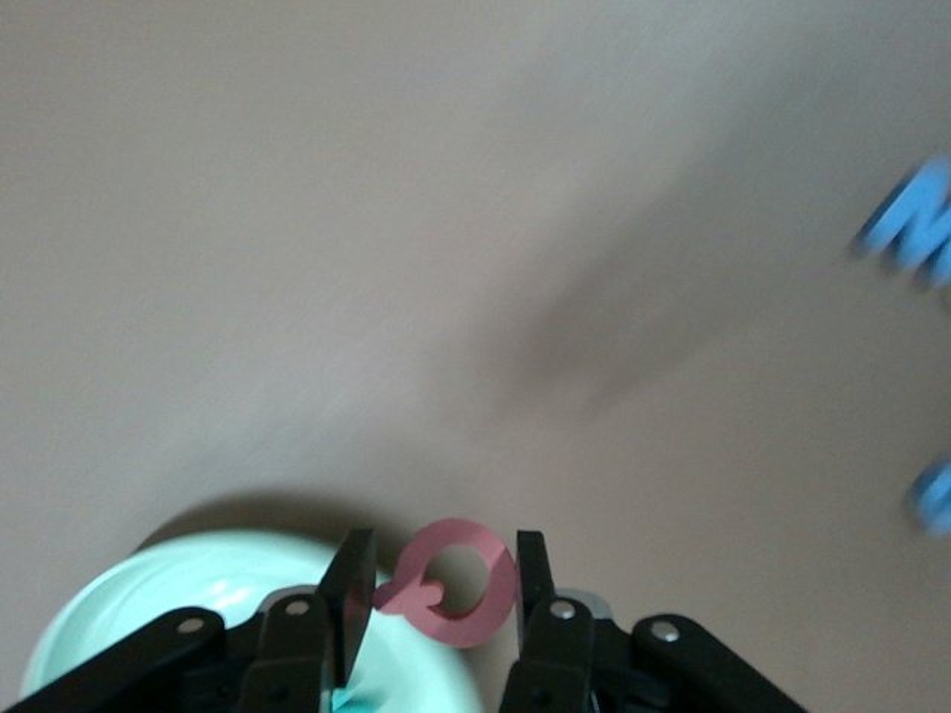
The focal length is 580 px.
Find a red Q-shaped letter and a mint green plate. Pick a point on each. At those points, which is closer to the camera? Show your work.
Red Q-shaped letter: at (410, 597), depth ≈ 14.7 cm
Mint green plate: at (223, 572), depth ≈ 25.6 cm
Compare the depths: 14.7 < 25.6
Closer to the camera: red Q-shaped letter
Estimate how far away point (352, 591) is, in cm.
13.4
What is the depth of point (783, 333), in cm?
23.4
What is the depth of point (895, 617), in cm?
25.4
